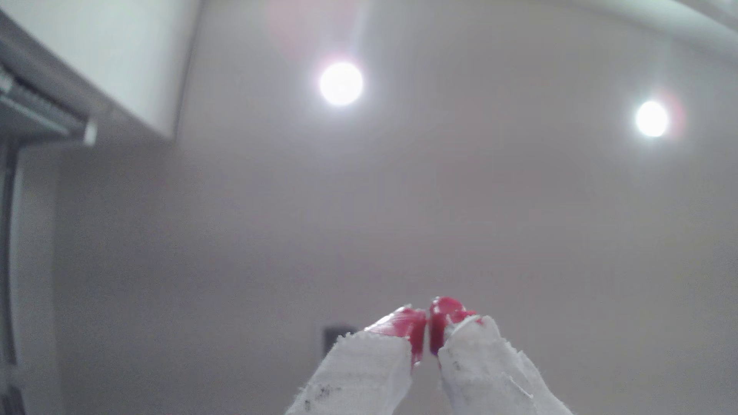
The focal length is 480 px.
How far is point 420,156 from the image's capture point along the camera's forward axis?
23.44 inches

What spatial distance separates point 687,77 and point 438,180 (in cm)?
52.0

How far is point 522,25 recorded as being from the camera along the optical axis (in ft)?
2.05

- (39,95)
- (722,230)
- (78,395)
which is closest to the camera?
(39,95)

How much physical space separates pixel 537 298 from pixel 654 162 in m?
0.29

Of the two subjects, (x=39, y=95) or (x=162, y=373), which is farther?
(x=162, y=373)

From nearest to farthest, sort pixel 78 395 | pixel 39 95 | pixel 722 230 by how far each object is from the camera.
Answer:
pixel 39 95 → pixel 78 395 → pixel 722 230

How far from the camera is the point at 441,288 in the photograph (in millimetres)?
582

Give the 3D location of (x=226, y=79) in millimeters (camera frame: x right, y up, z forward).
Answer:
(-218, 186, 585)

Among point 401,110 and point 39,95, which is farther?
point 401,110

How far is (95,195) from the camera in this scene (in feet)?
1.83

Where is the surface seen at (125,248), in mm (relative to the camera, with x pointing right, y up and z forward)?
(-357, -43, 554)

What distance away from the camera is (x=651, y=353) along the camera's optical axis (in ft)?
1.95

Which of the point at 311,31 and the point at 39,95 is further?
the point at 311,31

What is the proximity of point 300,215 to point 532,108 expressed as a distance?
342 millimetres

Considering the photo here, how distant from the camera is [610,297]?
59.9 cm

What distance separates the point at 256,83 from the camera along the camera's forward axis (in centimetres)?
58.8

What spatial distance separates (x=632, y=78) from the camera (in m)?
0.63

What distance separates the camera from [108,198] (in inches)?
21.98

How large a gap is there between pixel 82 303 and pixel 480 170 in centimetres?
59.6

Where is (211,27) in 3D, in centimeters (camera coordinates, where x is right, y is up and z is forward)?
(-25.3, 27.4, 59.0)

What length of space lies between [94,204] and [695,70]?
1.03 m

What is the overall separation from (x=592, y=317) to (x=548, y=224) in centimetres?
14.9
